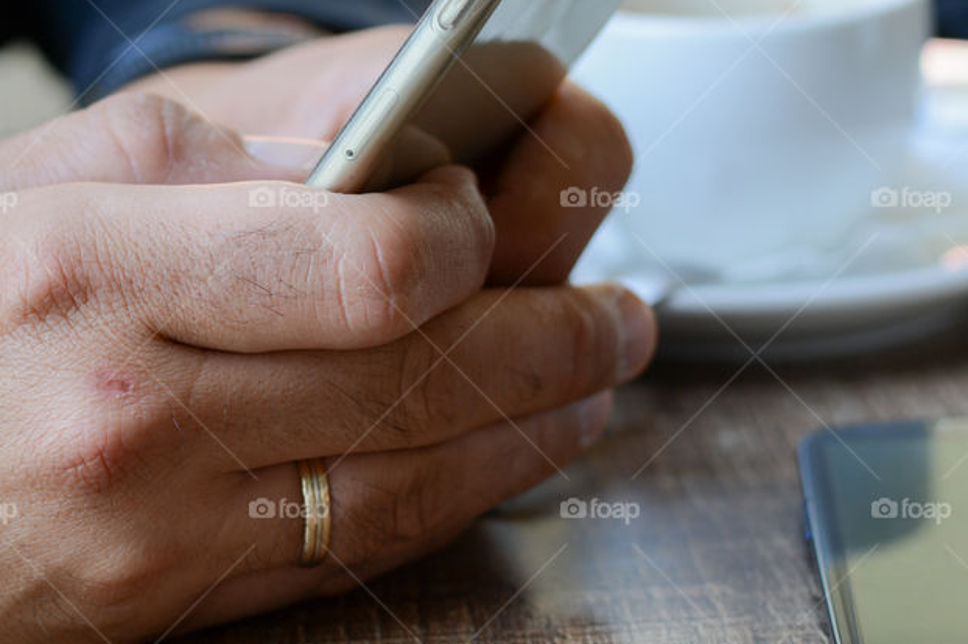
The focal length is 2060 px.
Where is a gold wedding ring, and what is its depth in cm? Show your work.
Pixel: (315, 511)
Edge pixels: (315, 461), (316, 565)
Apparent size = √((316 − 315)² + (565 − 461)²) = 104 px
Physical size ≈ 2.1 cm
Distance = focal length × physical size / apparent size = 2060 × 2.1 / 104 = 41.6 cm
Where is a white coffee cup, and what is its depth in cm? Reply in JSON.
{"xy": [763, 92], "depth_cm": 48.7}
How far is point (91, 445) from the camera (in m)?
0.382
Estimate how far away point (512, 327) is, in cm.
42.7
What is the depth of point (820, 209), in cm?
51.0
